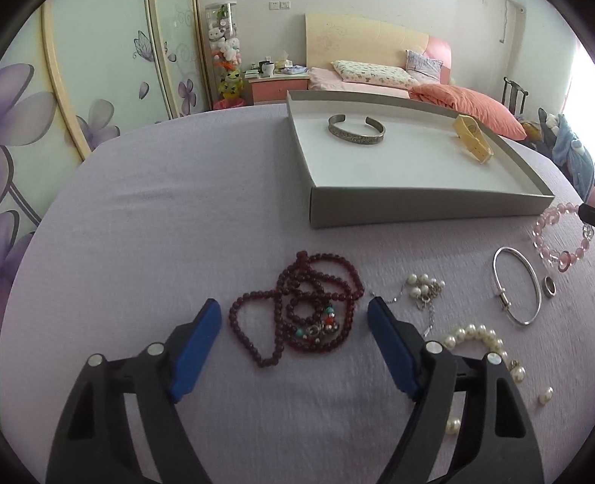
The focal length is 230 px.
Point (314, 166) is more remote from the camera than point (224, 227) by 0.040 m.
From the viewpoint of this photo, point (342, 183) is 0.184 m away.
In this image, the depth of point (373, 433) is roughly 0.080 m.
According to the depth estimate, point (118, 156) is 0.245 m from the camera.
